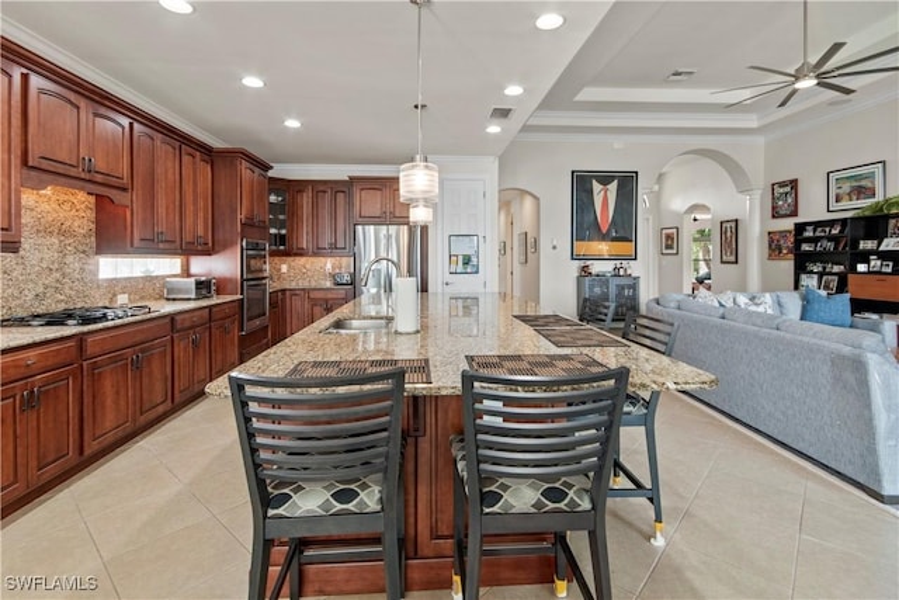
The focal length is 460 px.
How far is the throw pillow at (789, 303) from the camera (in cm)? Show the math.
Edge pixels: (775, 303), (802, 303)
True size ≈ 28.1 cm
Size in pixels = 802 - 775 = 27 px
Depth = focal length * true size / size in pixels = 460 * 28.1 / 27 = 478.7 cm
